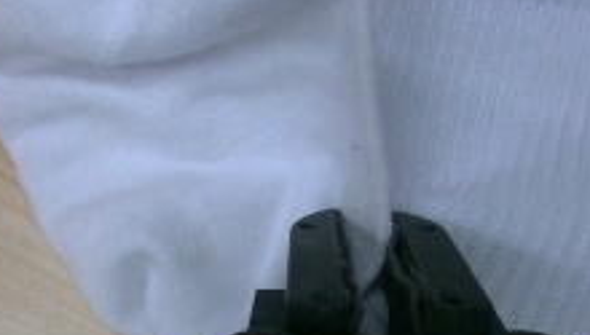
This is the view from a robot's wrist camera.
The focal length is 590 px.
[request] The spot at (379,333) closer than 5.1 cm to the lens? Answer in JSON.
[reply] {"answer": false}
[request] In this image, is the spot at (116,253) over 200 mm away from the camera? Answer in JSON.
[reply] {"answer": false}
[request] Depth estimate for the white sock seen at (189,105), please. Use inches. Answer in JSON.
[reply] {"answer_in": 3.9}
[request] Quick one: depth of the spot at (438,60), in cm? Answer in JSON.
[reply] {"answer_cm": 12.0}
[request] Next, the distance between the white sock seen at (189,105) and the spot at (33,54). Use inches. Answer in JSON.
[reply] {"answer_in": 1.1}
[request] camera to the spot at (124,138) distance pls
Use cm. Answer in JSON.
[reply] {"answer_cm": 10.0}
